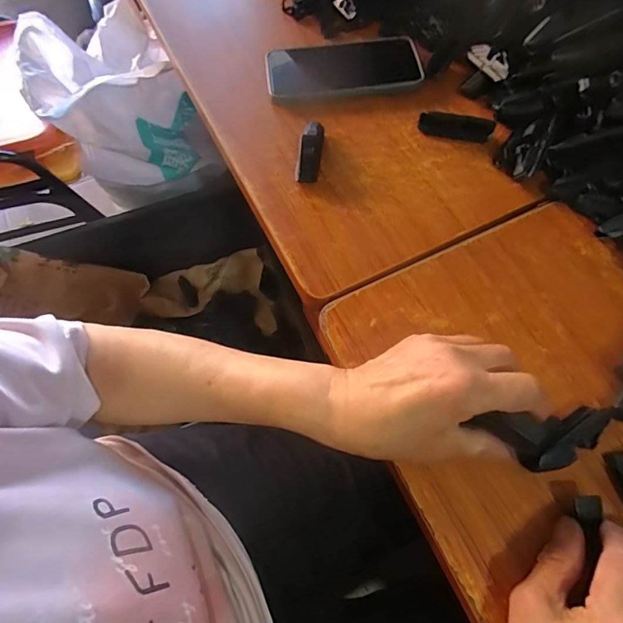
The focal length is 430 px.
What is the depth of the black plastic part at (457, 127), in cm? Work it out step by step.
Edges: (417, 121), (493, 132)
True size ≈ 7.7 cm
Size in pixels = √((493 - 417)² + (132 - 121)²) = 77 px
Distance = focal length · true size / size in pixels = 430 · 7.7 / 77 = 43.0 cm
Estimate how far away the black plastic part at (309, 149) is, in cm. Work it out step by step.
Edges: (315, 121), (305, 183)
True size ≈ 6.1 cm
Size in pixels = √((315 - 305)² + (183 - 121)²) = 63 px
Distance = focal length · true size / size in pixels = 430 · 6.1 / 63 = 41.6 cm
